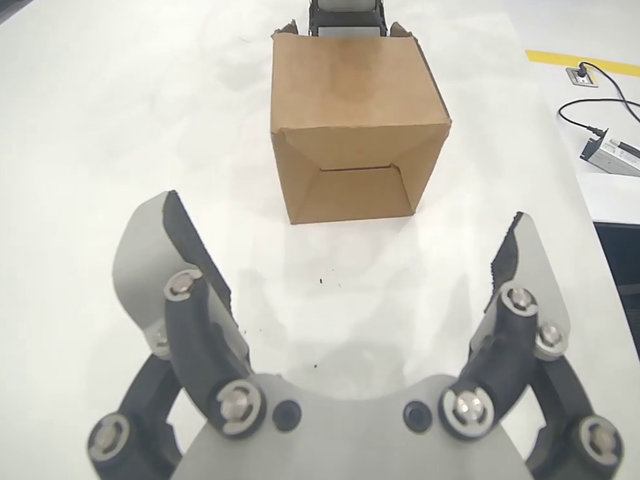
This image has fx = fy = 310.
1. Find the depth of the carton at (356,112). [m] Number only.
0.138
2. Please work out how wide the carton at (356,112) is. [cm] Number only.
8.0
